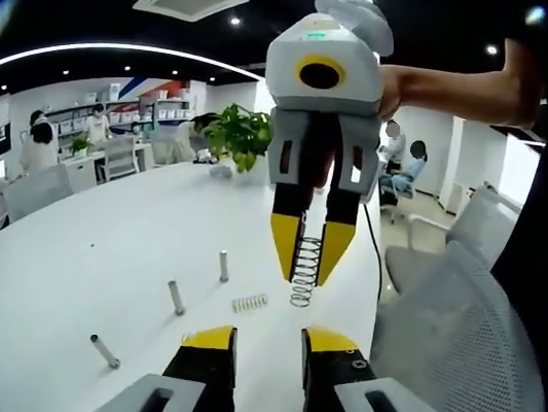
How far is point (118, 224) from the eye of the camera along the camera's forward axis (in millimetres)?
494

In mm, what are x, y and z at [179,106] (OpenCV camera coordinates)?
(-2798, -3048, 5619)

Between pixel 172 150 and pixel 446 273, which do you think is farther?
pixel 172 150

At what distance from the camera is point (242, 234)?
503 mm

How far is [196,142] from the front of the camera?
1.62 metres

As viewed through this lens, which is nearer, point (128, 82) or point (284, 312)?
point (284, 312)

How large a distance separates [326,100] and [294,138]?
0.04 meters

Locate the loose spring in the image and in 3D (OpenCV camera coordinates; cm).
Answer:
(251, 303), at (-3.4, 14.4, 29.9)

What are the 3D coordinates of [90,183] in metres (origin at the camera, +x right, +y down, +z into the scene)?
(-2.322, -0.361, 2.039)

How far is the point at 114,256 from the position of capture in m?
0.36

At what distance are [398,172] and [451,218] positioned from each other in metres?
1.82

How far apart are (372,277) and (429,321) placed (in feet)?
0.58

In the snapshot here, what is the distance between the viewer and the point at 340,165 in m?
0.14

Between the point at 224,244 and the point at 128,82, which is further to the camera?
the point at 128,82

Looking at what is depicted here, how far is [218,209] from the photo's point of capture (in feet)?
2.07

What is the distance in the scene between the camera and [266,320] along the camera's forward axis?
271 mm

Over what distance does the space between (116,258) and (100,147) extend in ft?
10.79

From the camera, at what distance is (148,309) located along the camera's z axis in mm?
257
